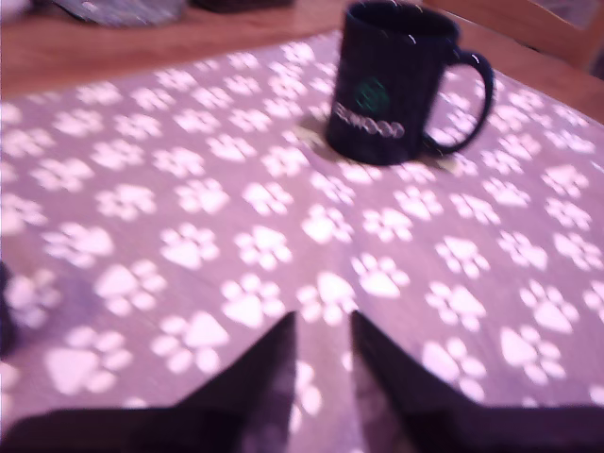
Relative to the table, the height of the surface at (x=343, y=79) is 5.2 cm.
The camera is 17.3 cm above the table.
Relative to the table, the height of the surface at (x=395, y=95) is 5.4 cm.
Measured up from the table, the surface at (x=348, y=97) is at 4.2 cm.
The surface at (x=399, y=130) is 2.9 cm above the table.
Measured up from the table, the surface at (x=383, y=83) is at 6.1 cm.
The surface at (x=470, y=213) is 0.0 cm above the table.
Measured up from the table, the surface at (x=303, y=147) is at 0.0 cm.
